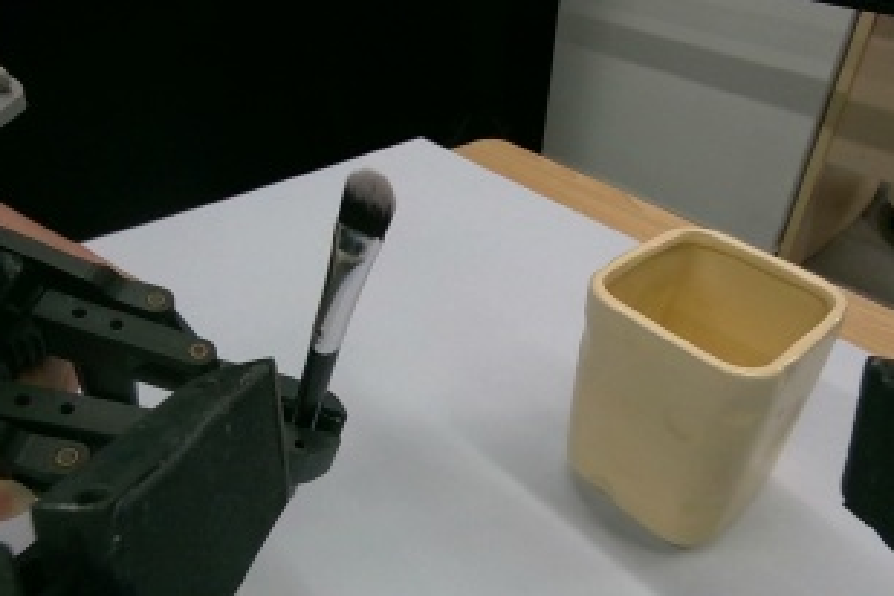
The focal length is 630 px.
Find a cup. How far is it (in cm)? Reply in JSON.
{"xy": [713, 319], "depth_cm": 29.7}
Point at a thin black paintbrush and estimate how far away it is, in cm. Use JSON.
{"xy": [368, 201], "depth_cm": 11.5}
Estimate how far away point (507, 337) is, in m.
0.389
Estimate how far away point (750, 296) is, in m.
0.276
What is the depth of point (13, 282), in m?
0.170
